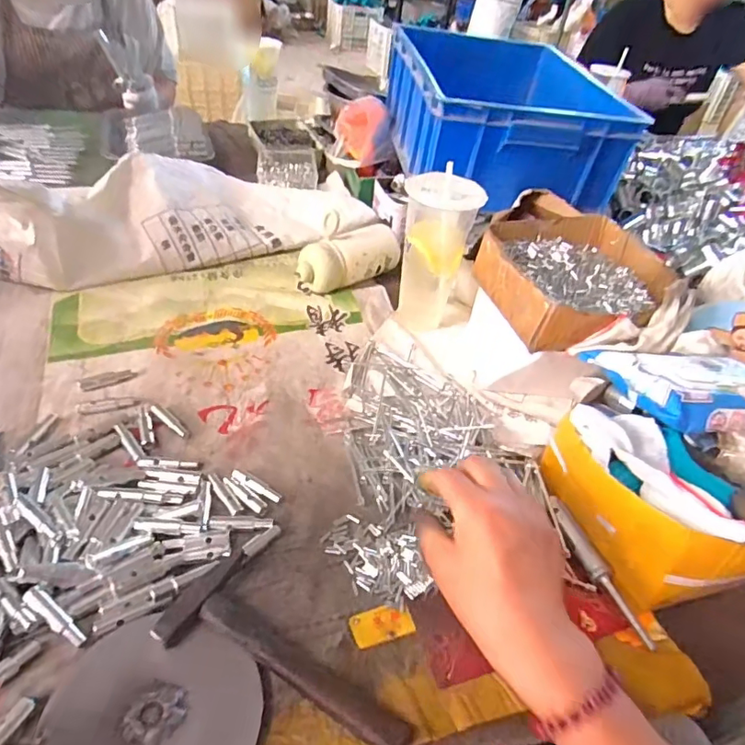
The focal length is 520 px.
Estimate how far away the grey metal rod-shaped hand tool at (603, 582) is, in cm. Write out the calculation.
Edge pixels: (549, 501), (653, 650)
True size across the line of sight ≈ 14.9 cm
Size in the image = √((653 − 549)² + (650 − 501)²) = 182 px
Distance from the camera = focal length × true size ÷ size in the image = 520 × 14.9 ÷ 182 = 42.6 cm
